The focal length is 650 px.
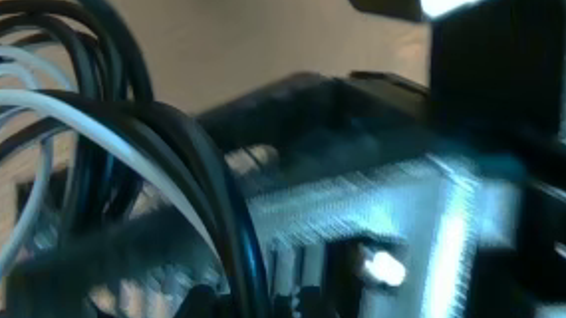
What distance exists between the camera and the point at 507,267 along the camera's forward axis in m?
0.116

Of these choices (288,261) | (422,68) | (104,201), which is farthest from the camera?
(422,68)

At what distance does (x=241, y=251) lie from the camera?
90 mm

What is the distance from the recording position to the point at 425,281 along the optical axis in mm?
114

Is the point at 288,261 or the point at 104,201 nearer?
the point at 288,261

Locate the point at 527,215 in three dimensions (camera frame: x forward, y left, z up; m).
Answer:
(0.116, -0.043, -0.010)

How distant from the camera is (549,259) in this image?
0.113 meters

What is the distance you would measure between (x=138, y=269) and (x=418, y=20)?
0.244 ft

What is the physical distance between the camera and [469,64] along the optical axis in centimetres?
15.3

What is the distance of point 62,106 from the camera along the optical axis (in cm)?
11.1

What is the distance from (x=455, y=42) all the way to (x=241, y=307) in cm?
9.6

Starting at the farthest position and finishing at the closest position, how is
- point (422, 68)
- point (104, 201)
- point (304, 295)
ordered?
point (422, 68), point (104, 201), point (304, 295)

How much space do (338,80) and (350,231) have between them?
6.4 centimetres

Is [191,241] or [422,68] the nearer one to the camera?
[191,241]

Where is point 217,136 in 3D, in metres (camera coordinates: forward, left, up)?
(0.154, 0.016, 0.006)

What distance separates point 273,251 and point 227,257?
0.023m

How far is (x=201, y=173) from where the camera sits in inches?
3.82

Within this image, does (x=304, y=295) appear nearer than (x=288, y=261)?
Yes

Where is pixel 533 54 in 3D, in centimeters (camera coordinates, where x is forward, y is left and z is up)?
(13.3, -5.2, 2.2)

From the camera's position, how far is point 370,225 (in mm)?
112

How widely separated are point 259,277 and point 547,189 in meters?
0.055

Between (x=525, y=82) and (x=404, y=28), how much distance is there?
2.055 ft

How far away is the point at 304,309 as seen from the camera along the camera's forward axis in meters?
0.086
